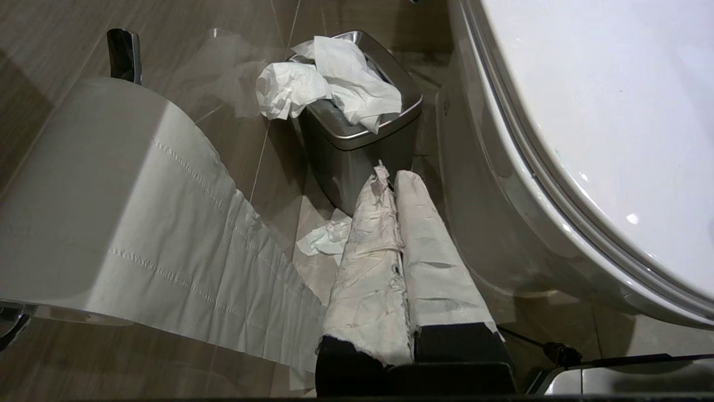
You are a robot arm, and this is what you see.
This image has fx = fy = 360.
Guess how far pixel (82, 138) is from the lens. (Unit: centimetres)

Around 15.1 centimetres.

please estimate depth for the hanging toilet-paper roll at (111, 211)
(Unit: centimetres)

I'd estimate 14.7 centimetres.

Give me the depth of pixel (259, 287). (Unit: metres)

0.300 metres or so.

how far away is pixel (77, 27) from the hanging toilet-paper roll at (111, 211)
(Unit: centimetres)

It's about 15.5 centimetres.

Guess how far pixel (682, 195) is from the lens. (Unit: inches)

12.4 inches, roughly.

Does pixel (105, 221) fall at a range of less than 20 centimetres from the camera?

Yes

